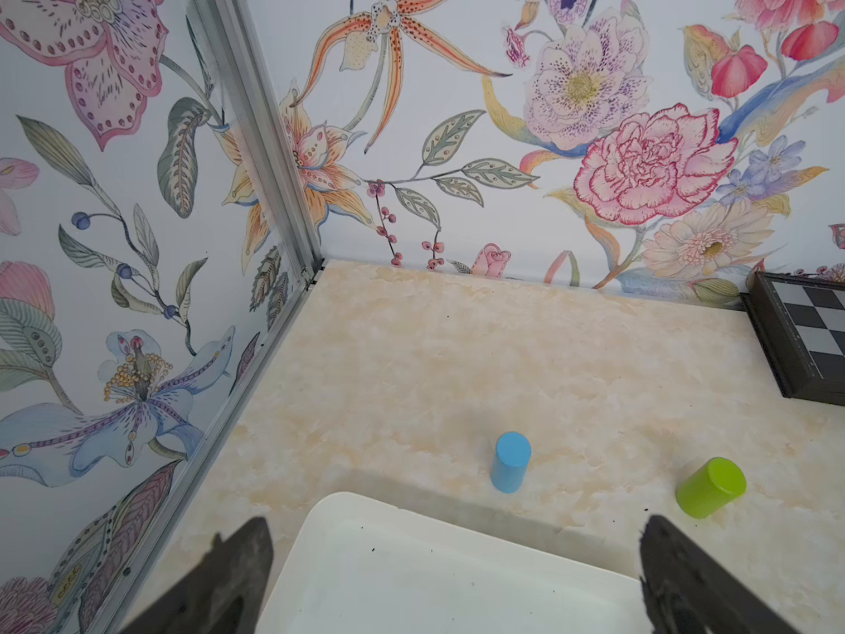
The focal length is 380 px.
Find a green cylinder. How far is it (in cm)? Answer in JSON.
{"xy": [715, 484], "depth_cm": 29.7}
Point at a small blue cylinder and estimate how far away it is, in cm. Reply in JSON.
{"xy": [514, 447], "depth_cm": 31.2}
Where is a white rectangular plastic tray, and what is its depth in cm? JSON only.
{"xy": [403, 591], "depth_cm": 29.4}
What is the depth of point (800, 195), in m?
0.42
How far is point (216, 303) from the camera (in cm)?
42.6
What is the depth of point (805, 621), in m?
0.29
